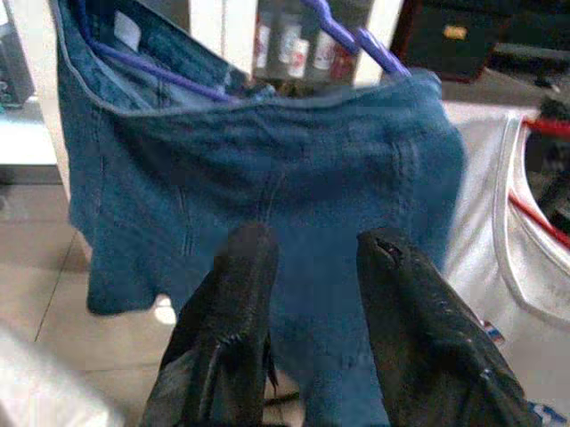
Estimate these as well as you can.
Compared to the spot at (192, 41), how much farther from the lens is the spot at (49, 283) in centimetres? 67
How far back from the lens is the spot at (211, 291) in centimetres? 7
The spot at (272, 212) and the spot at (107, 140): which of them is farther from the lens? spot at (107, 140)
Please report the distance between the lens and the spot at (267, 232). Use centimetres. 9
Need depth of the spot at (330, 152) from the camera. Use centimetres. 17
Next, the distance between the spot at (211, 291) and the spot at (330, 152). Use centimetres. 11
